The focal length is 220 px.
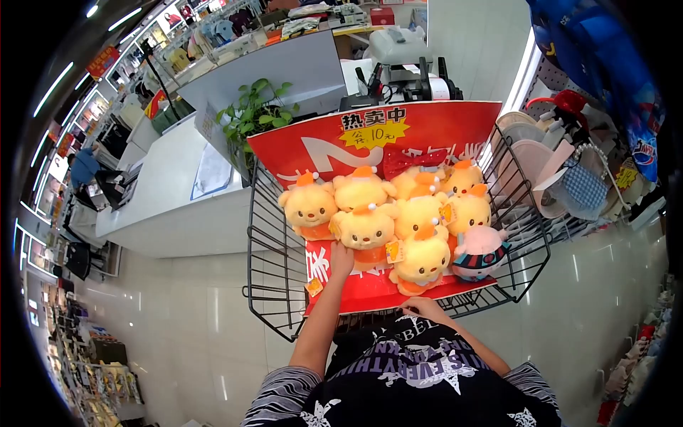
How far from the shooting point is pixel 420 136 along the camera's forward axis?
1.994 feet

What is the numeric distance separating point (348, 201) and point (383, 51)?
61.0cm

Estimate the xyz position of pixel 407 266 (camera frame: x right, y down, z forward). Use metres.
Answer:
(0.135, 0.096, 0.485)

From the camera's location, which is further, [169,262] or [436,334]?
[169,262]

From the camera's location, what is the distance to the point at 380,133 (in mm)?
441

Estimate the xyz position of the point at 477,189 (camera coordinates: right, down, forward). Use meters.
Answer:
(0.348, -0.092, 0.515)

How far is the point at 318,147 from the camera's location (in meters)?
0.47

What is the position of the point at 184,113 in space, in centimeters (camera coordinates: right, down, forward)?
(-182.9, -122.6, 169.1)

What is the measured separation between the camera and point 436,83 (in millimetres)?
437

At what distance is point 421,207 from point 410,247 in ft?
0.37

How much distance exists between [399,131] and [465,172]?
0.25m

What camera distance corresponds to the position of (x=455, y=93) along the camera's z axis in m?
0.45

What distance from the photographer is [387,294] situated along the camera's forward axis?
629 mm

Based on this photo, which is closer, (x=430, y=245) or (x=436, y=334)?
(x=436, y=334)

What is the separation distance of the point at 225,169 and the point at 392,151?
61.4cm

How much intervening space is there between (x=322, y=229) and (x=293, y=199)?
0.13 m

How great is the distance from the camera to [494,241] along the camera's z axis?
45.0 cm

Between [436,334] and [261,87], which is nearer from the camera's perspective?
[436,334]

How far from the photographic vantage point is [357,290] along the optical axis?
641 mm

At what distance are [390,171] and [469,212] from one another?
0.766 feet

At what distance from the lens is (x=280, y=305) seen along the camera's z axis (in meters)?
1.58

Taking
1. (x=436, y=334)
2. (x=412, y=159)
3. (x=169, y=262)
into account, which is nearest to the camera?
(x=436, y=334)

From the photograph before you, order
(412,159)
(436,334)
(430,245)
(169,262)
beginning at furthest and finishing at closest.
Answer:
(169,262) → (412,159) → (430,245) → (436,334)
